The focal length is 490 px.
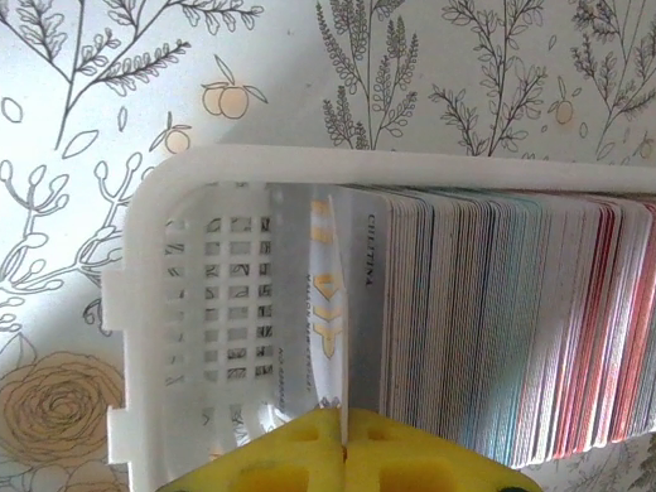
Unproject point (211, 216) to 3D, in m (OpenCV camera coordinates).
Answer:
(-0.035, -0.009, 0.151)

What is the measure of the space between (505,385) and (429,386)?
0.088ft

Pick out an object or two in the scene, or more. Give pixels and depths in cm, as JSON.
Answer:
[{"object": "white slotted tray", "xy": [170, 210], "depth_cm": 10.7}]

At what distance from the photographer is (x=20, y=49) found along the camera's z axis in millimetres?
125

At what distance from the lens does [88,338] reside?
149mm

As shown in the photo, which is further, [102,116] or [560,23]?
[560,23]

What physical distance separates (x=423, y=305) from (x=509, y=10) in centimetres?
12.0

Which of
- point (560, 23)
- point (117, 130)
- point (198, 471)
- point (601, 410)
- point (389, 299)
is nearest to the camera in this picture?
point (198, 471)

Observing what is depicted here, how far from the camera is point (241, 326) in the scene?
0.159m

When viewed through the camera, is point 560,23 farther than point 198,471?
Yes

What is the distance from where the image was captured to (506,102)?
18.3 cm

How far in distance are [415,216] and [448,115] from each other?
3.01 inches

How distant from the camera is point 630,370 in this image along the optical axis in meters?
0.161

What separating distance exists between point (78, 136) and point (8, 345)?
63 millimetres

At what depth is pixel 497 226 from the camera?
0.124 meters

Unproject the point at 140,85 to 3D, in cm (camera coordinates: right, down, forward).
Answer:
(-5.2, -4.5, 13.7)

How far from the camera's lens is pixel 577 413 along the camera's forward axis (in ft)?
0.508

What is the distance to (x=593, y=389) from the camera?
0.155m
